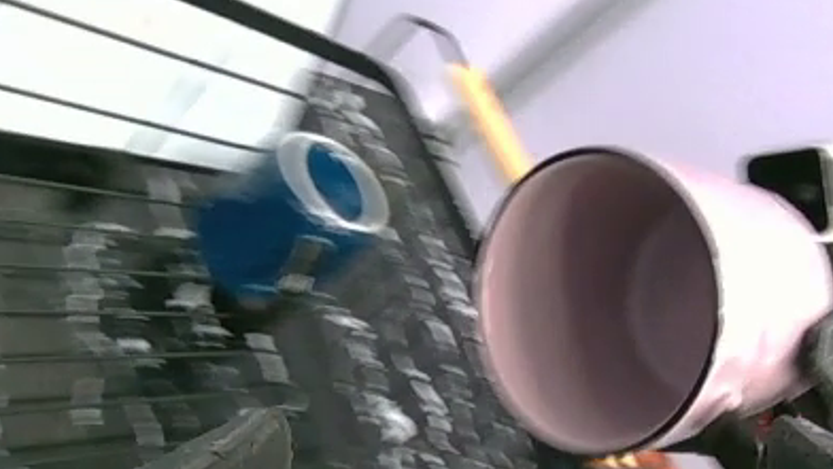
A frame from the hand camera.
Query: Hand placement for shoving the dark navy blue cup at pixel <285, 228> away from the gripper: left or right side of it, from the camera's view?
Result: right
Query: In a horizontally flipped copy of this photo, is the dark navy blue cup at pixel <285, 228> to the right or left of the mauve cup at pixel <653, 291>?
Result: right
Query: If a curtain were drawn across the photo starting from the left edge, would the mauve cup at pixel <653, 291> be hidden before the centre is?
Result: no
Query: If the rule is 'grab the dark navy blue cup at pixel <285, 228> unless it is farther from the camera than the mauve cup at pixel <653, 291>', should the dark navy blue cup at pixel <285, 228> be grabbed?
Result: no
